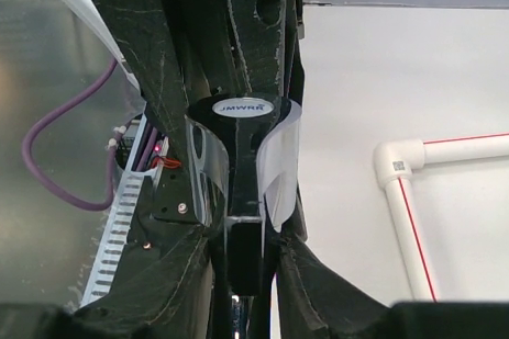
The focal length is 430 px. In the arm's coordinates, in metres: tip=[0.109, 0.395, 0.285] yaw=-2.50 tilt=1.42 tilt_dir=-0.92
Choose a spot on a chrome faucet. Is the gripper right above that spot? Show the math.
Chrome faucet: pixel (244, 168)
Going straight down, the gripper lands at: (243, 235)
Gap right in the picture ~ 0.005 m
Gap up in the picture ~ -0.004 m
Picture right, in the arm's axes = (cos(yaw), sin(yaw)) = (cos(-2.50), sin(-2.50)) = (-0.801, -0.598)
Picture up, in the arm's axes = (-sin(yaw), cos(yaw)) = (0.598, -0.801)
Move = gap right * picture right + gap up * picture up = 0.005 * (-0.801, -0.598) + (-0.004) * (0.598, -0.801) = (-0.006, 0.000) m
Target = tip + move = (0.109, 0.395) + (-0.006, 0.000) = (0.103, 0.395) m
Length of the move = sqrt((-0.006)**2 + 0.000**2) = 0.006 m
Lined up (within 0.02 m)? 0.006 < 0.02, so yes
